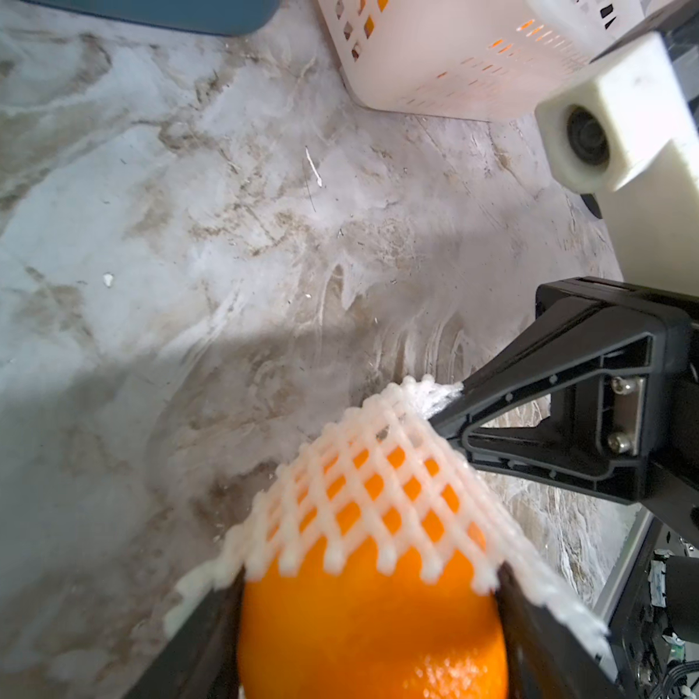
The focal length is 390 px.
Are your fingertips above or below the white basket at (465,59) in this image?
below
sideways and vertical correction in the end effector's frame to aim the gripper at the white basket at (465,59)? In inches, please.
right: 1.8 in, up: 4.8 in
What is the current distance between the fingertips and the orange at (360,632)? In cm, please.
about 2.5 cm
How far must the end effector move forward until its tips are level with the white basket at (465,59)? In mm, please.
about 155 mm
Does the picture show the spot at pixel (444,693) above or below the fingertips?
below
